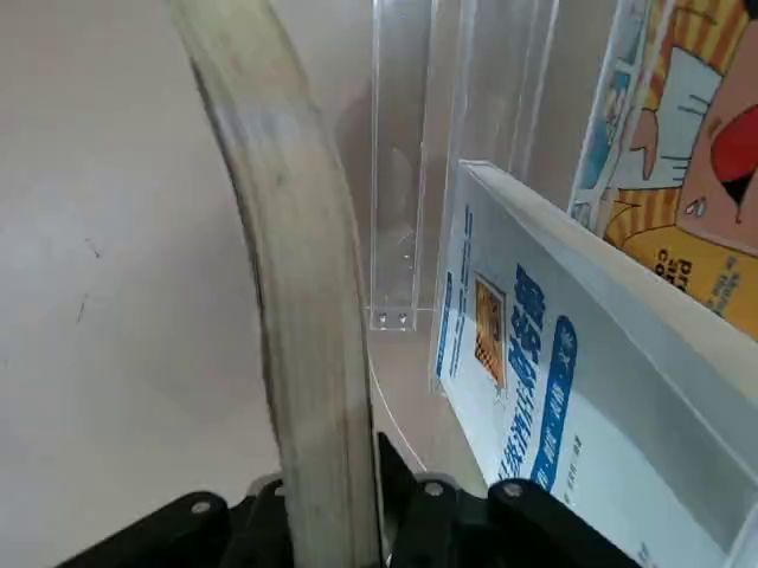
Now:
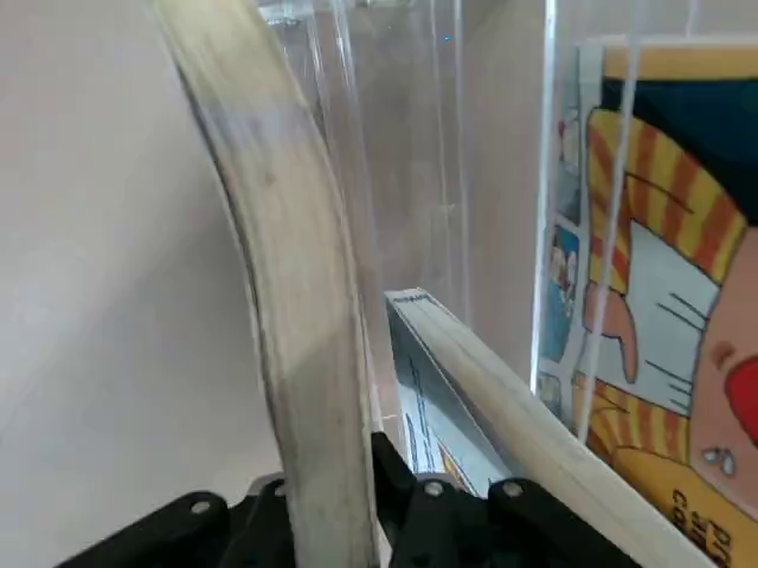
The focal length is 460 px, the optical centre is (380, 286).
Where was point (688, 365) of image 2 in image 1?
[690, 145]
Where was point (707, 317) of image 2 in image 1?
[710, 103]
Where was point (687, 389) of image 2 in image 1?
[685, 165]
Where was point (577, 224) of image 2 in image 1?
[631, 63]
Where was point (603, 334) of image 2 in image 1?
[632, 149]
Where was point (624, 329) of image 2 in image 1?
[650, 138]
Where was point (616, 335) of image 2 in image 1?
[641, 146]
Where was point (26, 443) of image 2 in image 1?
[119, 262]
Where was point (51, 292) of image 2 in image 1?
[171, 130]
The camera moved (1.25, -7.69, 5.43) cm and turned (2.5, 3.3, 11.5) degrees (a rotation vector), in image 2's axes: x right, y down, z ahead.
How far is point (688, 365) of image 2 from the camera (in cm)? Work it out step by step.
In image 1: (690, 145)
Lens distortion: small
With the camera's turn undone = (690, 145) rotated by (-2.5, -3.3, -11.5) degrees = (619, 118)
Shift in y = 118 - 365 = -247 px
Pixels from centre = 118 - 286 = -168 px
Depth = (focal length * move down - pixels from centre * move ahead) / shift = (460 * (-7.69) - (-168) * 5.43) / (-247) = (-3537.4 - (-912.24)) / (-247) = -2625.16 / (-247) = 10.6 cm
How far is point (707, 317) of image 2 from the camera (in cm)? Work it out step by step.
In image 1: (710, 103)
Lens distortion: small
With the camera's turn undone = (710, 103) rotated by (-2.5, -3.3, -11.5) degrees = (628, 76)
Shift in y = 76 - 317 = -241 px
Pixels from centre = 76 - 286 = -210 px
Depth = (focal length * move down - pixels from centre * move ahead) / shift = (460 * (-7.69) - (-210) * 5.43) / (-241) = (-3537.4 - (-1140.3)) / (-241) = -2397.1 / (-241) = 9.9 cm
